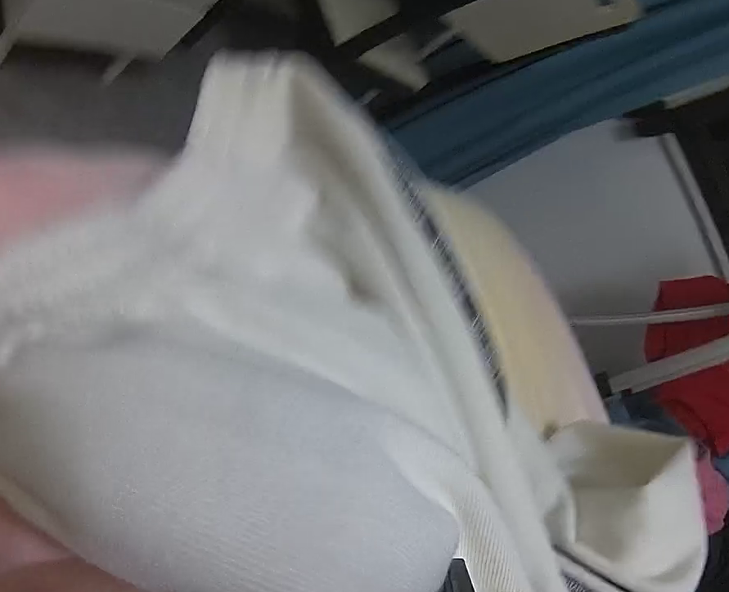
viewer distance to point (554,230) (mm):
1778
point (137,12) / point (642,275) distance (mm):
1450
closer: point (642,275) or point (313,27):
point (313,27)
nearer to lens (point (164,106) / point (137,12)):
point (137,12)
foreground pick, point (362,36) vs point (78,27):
point (78,27)
